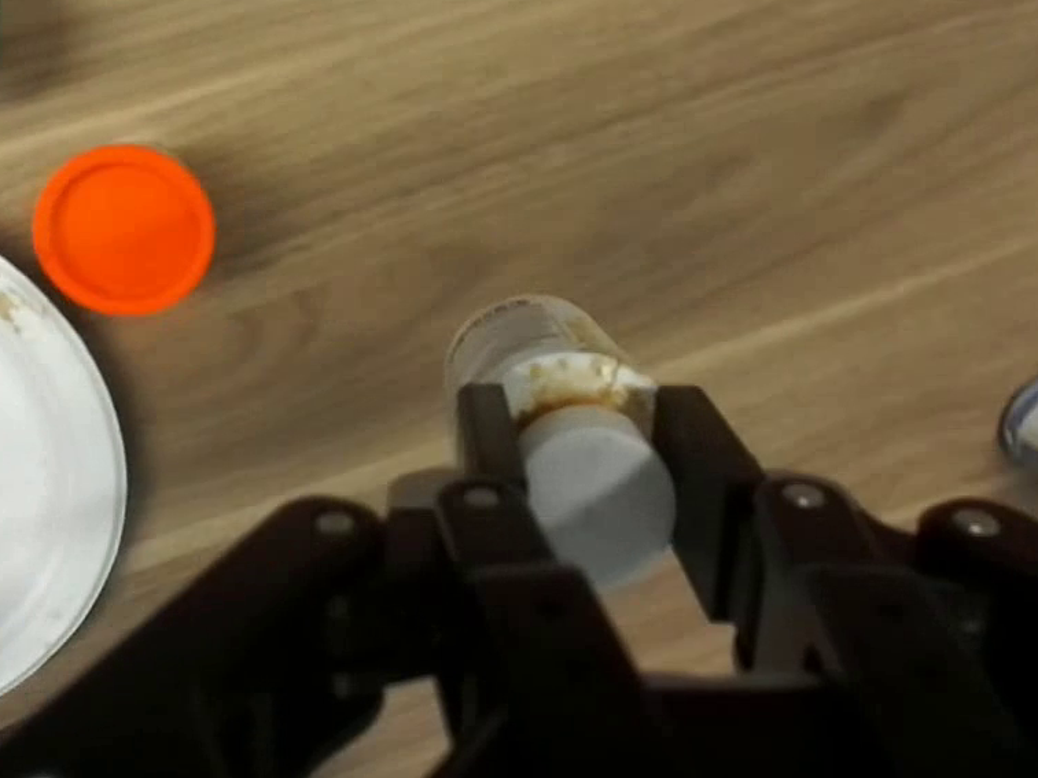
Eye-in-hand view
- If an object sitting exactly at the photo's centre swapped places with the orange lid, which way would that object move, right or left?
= left
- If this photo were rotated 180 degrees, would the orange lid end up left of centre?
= no
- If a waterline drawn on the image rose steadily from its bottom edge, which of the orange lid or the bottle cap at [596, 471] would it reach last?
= the orange lid
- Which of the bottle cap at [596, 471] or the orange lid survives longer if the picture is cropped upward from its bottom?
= the orange lid
